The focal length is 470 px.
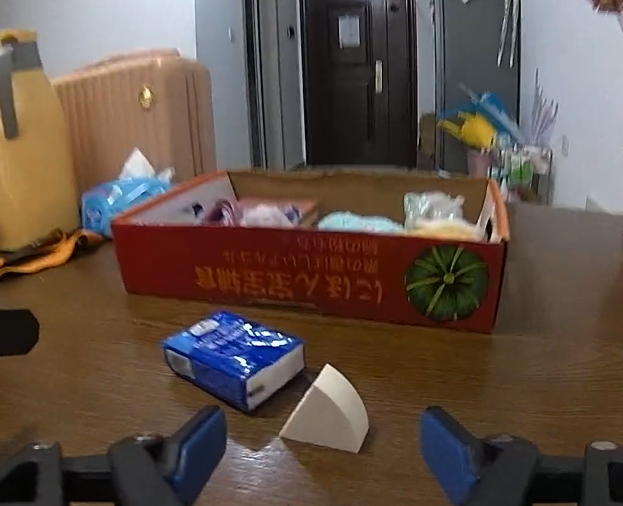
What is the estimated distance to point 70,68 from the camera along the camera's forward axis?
2.887 metres

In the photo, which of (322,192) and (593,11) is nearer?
(322,192)

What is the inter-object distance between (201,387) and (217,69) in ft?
10.135

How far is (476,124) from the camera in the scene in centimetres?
252.3

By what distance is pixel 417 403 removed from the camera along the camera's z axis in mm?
252

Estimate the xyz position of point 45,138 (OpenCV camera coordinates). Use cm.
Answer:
(-36.0, -16.4, 56.0)

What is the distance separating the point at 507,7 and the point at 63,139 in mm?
2848

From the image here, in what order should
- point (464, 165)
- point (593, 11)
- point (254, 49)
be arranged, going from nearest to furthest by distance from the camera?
point (593, 11) < point (464, 165) < point (254, 49)

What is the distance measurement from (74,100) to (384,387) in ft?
2.105

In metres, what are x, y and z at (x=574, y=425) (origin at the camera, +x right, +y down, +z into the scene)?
(0.145, 0.092, 0.219)

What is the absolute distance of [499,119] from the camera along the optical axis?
7.746 ft

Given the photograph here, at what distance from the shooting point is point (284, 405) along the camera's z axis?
0.844 ft

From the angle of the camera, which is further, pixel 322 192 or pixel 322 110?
pixel 322 110

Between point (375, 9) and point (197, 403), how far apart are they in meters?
4.789

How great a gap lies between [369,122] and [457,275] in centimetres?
461.0

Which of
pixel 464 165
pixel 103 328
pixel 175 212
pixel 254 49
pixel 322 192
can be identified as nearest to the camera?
pixel 103 328

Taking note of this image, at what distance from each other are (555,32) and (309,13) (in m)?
3.252

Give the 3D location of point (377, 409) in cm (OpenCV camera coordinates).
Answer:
(3.6, 8.6, 24.9)

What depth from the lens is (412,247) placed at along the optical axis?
0.311 meters

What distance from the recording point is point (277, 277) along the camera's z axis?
13.89 inches

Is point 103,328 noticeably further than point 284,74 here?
No

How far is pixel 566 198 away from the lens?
166.0cm

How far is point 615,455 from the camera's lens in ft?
0.236
